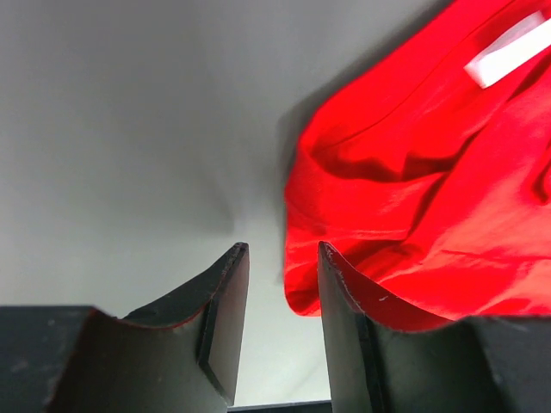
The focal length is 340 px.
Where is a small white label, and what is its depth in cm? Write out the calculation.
Location: (529, 38)
Edge pixels: (501, 35), (521, 64)
Span in pixels = sqrt((521 - 501)^2 + (64 - 35)^2) = 35 px
Real span ≈ 1.2 cm
Distance from the camera = focal length * real span / span in pixels = 340 * 1.2 / 35 = 11.7 cm
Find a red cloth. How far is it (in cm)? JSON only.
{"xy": [422, 174], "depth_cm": 14.8}
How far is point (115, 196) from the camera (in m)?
0.13
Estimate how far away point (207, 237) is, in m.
0.15
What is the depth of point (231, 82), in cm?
11.1
